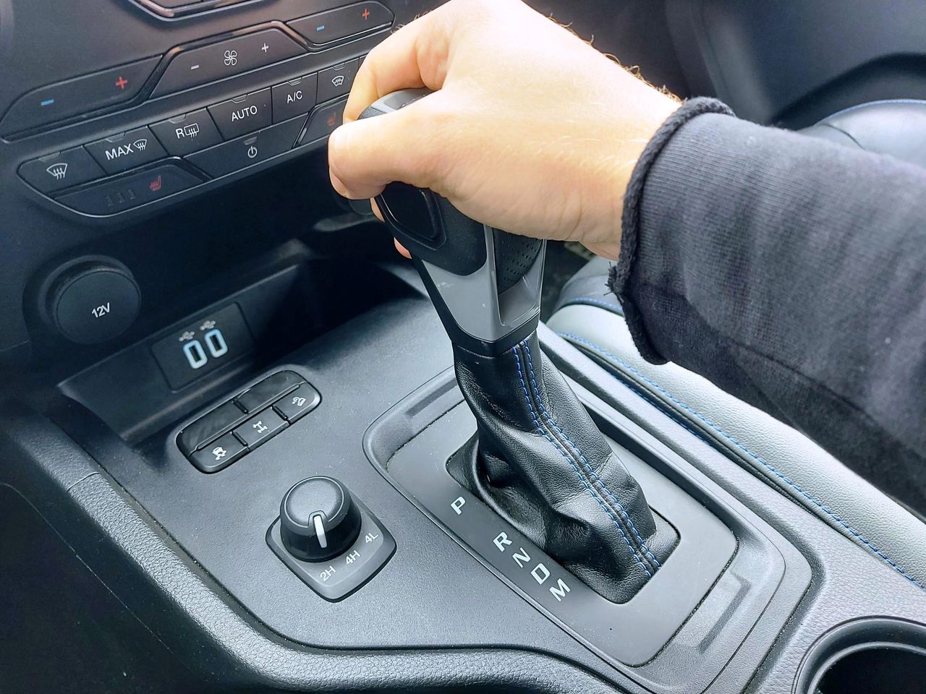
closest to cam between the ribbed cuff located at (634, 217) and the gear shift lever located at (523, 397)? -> The ribbed cuff.
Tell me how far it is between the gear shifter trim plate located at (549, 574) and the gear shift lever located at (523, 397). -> Looks like 8.4 cm.
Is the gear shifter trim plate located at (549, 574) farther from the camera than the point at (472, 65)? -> yes
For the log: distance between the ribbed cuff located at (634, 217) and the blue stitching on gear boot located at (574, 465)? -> 14.9 cm
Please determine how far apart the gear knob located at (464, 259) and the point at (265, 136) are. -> Roughly 14.5 cm.
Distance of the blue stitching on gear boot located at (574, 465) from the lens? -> Somewhere near 50.8 cm.
